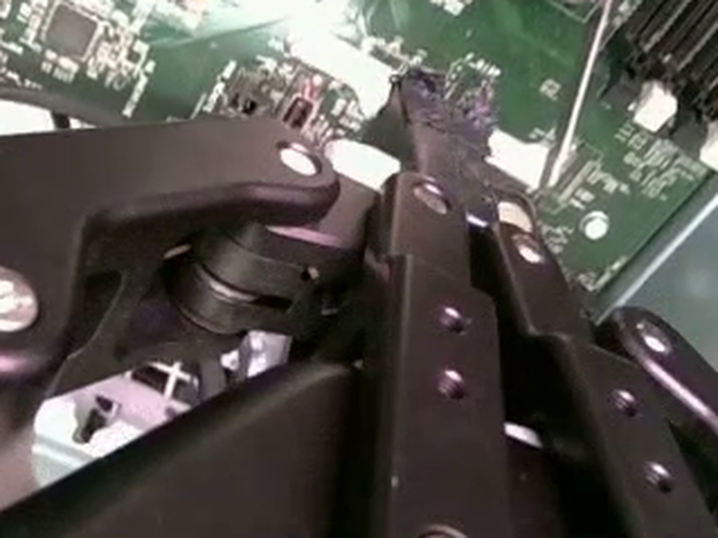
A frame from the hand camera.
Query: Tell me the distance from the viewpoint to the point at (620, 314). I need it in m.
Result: Its depth is about 0.125m.
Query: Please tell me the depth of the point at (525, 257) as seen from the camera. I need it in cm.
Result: Estimated at 12.5cm.
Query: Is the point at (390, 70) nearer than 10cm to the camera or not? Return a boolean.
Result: false
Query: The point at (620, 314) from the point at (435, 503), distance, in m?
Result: Looks like 0.065m.
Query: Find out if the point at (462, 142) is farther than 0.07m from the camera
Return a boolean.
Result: true
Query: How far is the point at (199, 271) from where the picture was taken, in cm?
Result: Roughly 11.0cm from the viewpoint.
